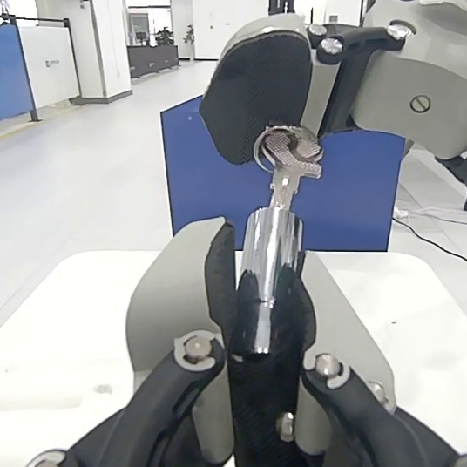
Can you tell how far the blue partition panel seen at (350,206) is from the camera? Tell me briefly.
Estimated at 71.9 centimeters.

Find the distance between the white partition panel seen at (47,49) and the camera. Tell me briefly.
Around 510.1 centimeters.

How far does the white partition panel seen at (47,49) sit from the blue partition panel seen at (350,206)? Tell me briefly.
Close to 583.6 centimeters.

